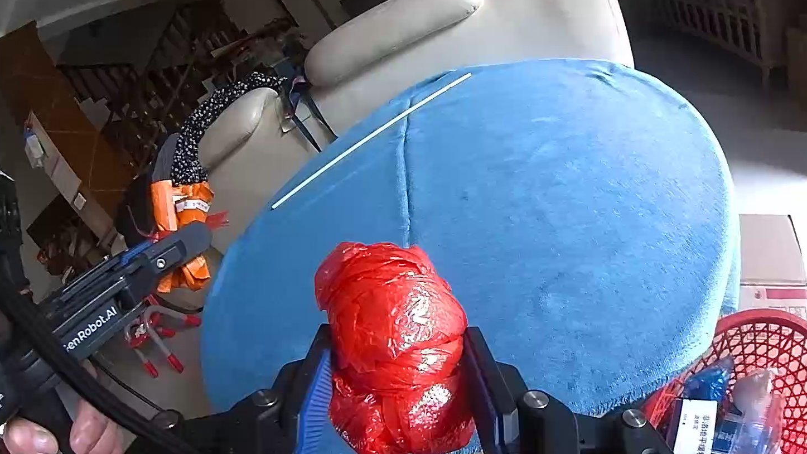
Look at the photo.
Find the true width of the red plastic bag ball near x=397, y=323.
Answer: approx. 0.041 metres
Seen from the camera, which is farther off, the red plastic bag ball near x=397, y=323 or the blue cloth?
Answer: the blue cloth
